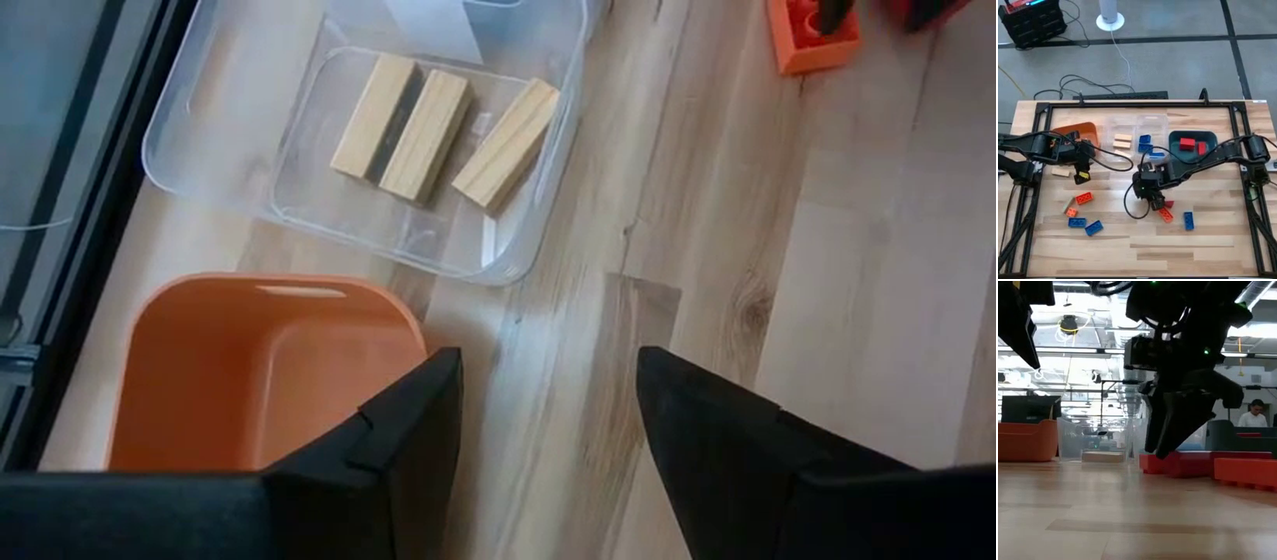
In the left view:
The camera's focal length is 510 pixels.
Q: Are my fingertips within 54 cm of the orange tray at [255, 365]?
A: yes
